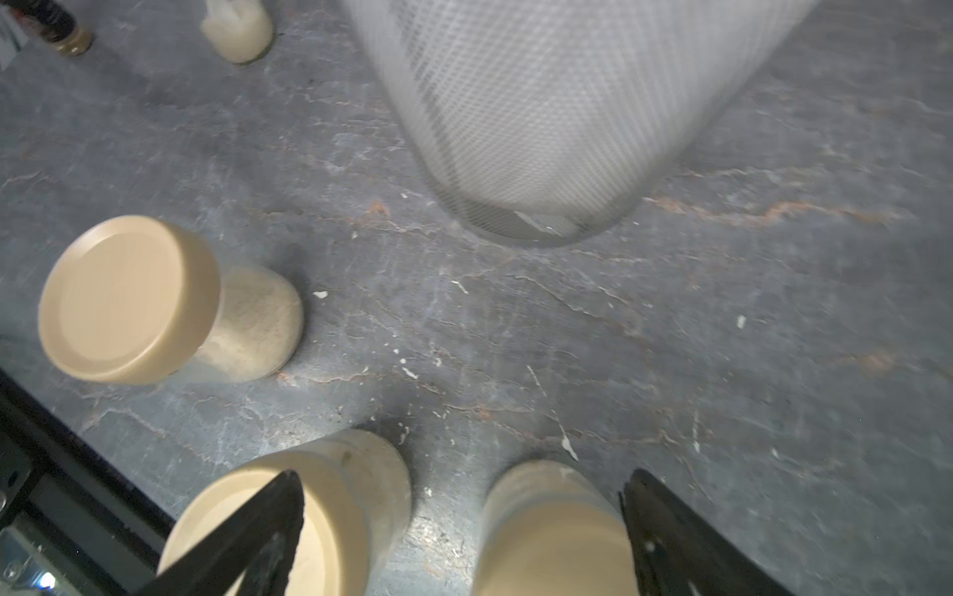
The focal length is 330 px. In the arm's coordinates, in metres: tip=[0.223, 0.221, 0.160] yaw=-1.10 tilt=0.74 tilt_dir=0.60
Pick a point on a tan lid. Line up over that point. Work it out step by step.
Tan lid: pixel (130, 290)
Going straight down, the gripper lands at: (492, 431)
Offset right in the image ≈ -0.176 m
Offset up in the image ≈ 0.069 m
Image right, in the arm's axes = (cos(yaw), sin(yaw)) = (cos(-1.10), sin(-1.10)) = (0.454, -0.891)
Image up, in the arm's axes = (-sin(yaw), cos(yaw)) = (0.891, 0.454)
Move = offset right · image right + offset up · image up = -0.176 · (0.454, -0.891) + 0.069 · (0.891, 0.454) = (-0.018, 0.188) m
Goal = tip + move = (0.223, 0.221) + (-0.018, 0.188) = (0.205, 0.409) m
Length of the move = √((-0.018)² + 0.188²) = 0.189 m
Lined up to begin with (within 0.02 m)? 0.189 ≥ 0.02, so no
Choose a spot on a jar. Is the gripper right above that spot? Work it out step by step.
Jar: pixel (349, 466)
Going straight down, the gripper lands at: (492, 431)
Offset right in the image ≈ -0.070 m
Offset up in the image ≈ -0.010 m
Image right, in the arm's axes = (cos(yaw), sin(yaw)) = (cos(-1.10), sin(-1.10)) = (0.454, -0.891)
Image up, in the arm's axes = (-sin(yaw), cos(yaw)) = (0.891, 0.454)
Move = offset right · image right + offset up · image up = -0.070 · (0.454, -0.891) + (-0.010) · (0.891, 0.454) = (-0.041, 0.058) m
Goal = tip + move = (0.223, 0.221) + (-0.041, 0.058) = (0.182, 0.279) m
Length of the move = √((-0.041)² + 0.058²) = 0.071 m
Lined up (within 0.02 m)? 0.071 ≥ 0.02, so no
